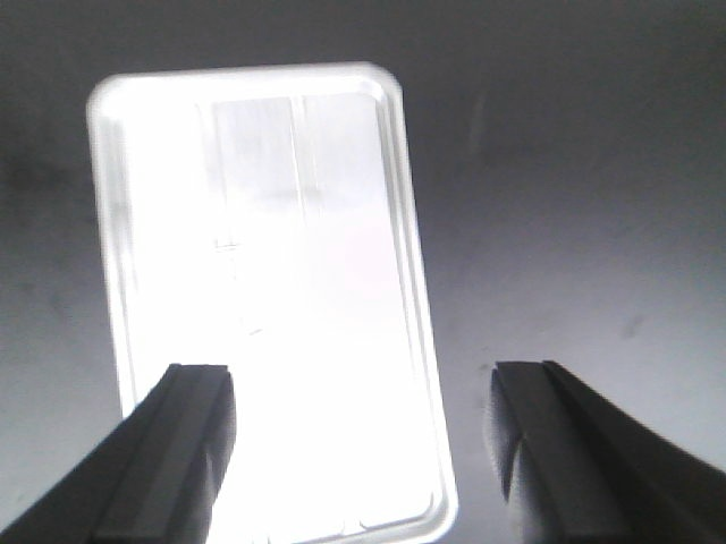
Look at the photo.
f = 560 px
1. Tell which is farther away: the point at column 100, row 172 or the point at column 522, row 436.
point at column 100, row 172
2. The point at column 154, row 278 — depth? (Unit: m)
0.256
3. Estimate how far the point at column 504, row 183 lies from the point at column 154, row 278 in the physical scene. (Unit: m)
0.177
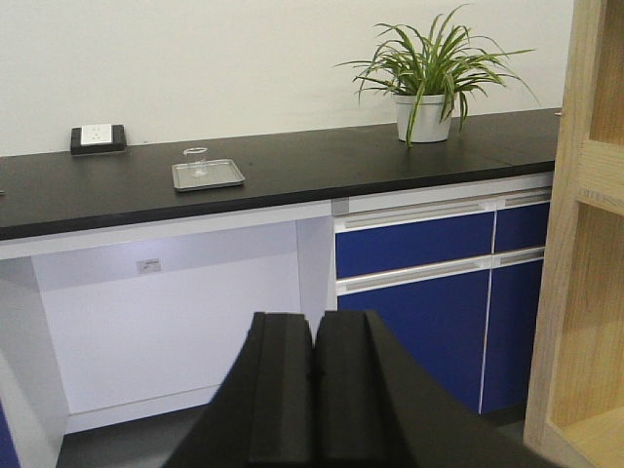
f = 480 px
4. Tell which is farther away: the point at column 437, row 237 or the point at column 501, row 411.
point at column 501, row 411
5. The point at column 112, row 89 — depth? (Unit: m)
1.484
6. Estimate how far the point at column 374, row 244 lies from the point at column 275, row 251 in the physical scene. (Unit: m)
0.406
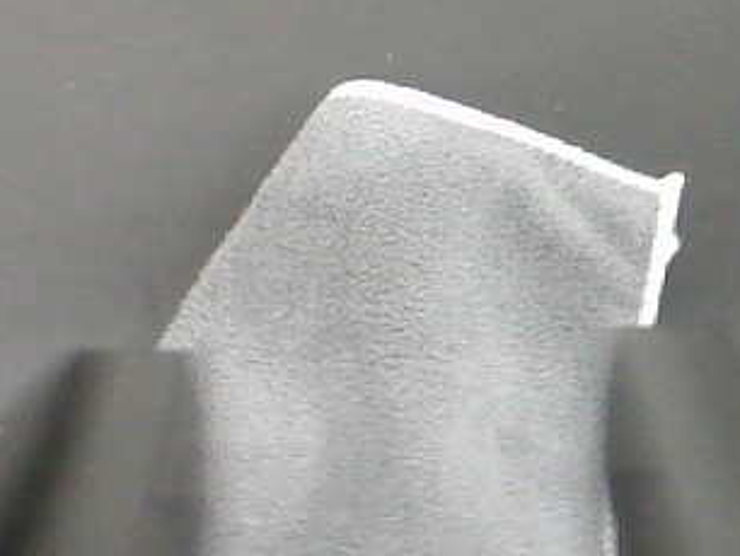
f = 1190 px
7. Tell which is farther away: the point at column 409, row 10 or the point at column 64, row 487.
point at column 409, row 10
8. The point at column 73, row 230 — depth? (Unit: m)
0.325
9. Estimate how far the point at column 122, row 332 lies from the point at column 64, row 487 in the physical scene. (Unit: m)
0.226
